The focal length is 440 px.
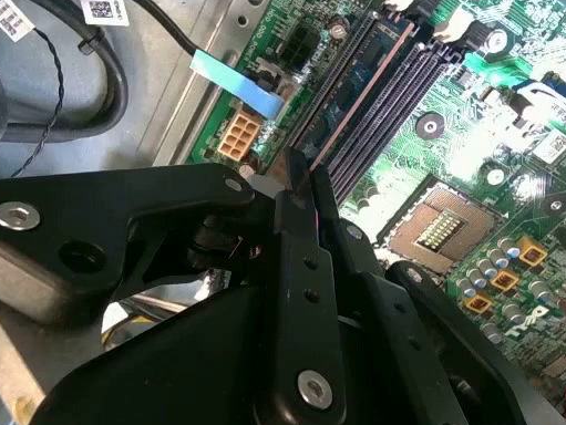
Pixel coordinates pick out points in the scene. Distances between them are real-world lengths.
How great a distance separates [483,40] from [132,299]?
20.3 cm

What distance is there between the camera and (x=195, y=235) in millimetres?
106

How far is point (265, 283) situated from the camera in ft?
0.306

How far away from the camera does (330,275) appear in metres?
0.094

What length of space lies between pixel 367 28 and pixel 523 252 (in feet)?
0.427

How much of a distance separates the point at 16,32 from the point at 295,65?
10.8 centimetres

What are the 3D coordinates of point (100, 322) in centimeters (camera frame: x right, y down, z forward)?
(-3.0, 1.8, 7.3)

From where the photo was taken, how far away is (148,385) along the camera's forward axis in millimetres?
61

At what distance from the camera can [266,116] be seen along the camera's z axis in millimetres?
153

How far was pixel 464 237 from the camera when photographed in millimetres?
207

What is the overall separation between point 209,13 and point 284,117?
0.050 metres

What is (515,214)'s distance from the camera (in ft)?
0.666

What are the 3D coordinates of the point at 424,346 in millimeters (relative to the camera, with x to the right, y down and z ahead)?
(27, 26, 84)

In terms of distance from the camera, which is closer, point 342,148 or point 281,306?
point 281,306

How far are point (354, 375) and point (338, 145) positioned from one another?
0.115 meters

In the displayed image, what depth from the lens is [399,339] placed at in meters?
0.082

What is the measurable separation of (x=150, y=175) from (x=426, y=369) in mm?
68

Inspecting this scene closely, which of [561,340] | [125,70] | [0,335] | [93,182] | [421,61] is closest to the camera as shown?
[0,335]

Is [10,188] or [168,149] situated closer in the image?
[10,188]

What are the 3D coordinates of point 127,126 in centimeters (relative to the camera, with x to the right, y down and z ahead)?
(-7.0, -3.9, 19.4)

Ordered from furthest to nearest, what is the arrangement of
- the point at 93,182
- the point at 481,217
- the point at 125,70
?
the point at 481,217, the point at 125,70, the point at 93,182

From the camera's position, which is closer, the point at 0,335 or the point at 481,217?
the point at 0,335

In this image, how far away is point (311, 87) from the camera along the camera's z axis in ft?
0.553
